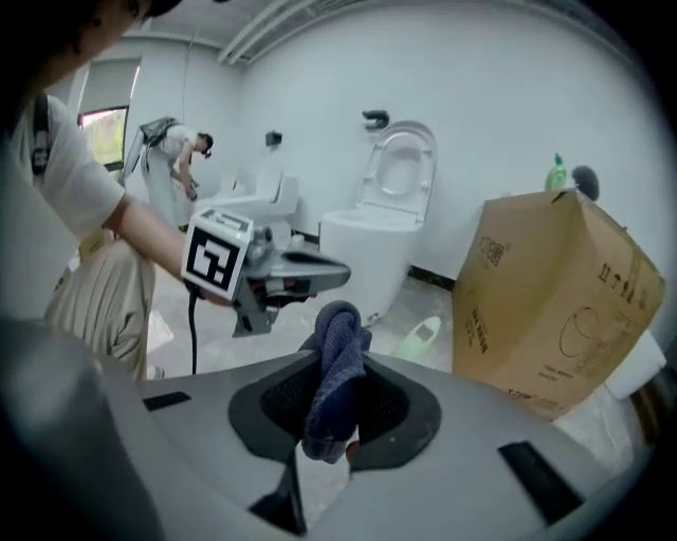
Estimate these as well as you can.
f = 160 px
Tell me the distance from the viewpoint to pixel (349, 262). Tell me briefly. From the lens, pixel (349, 262) is about 0.480 m away.
Estimate the depth separation of pixel (353, 215) relative to pixel (344, 341). Use a full sentence. The distance from the camera to pixel (353, 215) minus the distance to pixel (344, 341) comes out to 0.603 m.
In this picture, how far from the camera is pixel (263, 277)? Tell me briefly. The picture puts pixel (263, 277) at a depth of 0.149 m.
What's the range from the camera to pixel (423, 211)? Tell me briefly. From the lens, pixel (423, 211) is about 0.699 m away.
